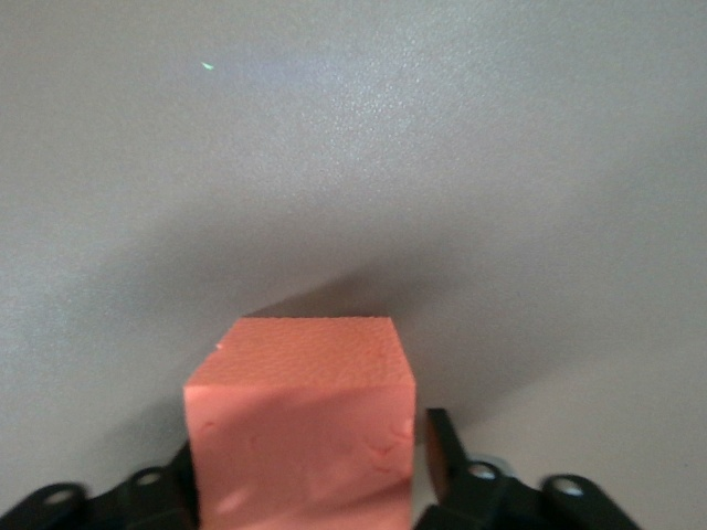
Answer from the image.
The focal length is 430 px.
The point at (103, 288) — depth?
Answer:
16 cm.
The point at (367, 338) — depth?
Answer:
14 cm.
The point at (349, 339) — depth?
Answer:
14 cm.
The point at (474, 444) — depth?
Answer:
17 cm.
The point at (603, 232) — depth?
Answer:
16 cm.
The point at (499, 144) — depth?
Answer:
15 cm.
